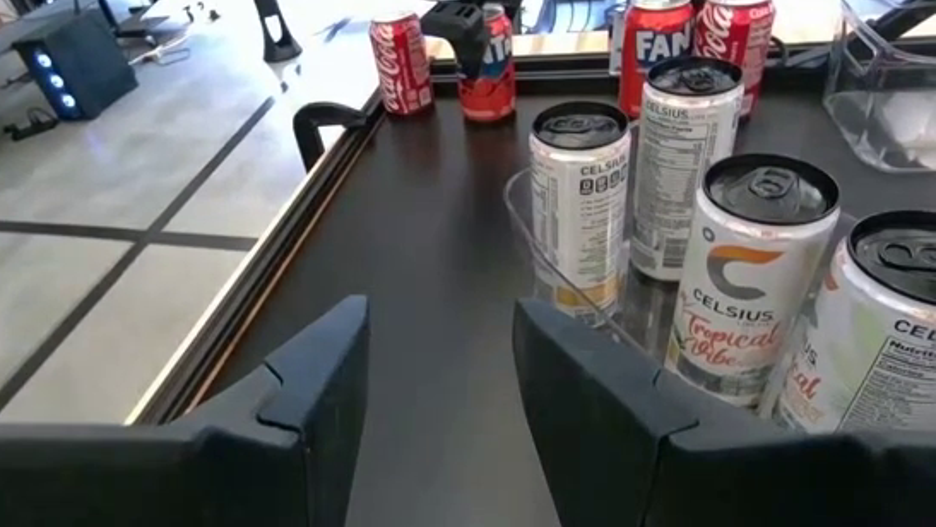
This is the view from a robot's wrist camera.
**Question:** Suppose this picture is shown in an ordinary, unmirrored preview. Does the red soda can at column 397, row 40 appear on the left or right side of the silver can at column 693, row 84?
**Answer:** Left

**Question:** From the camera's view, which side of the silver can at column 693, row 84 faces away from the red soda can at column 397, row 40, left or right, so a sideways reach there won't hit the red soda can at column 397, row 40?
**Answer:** Right

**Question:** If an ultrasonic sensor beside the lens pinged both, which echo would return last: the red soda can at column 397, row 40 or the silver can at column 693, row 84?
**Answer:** The red soda can

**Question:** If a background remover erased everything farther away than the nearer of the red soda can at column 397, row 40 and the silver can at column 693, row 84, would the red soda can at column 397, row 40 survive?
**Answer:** No

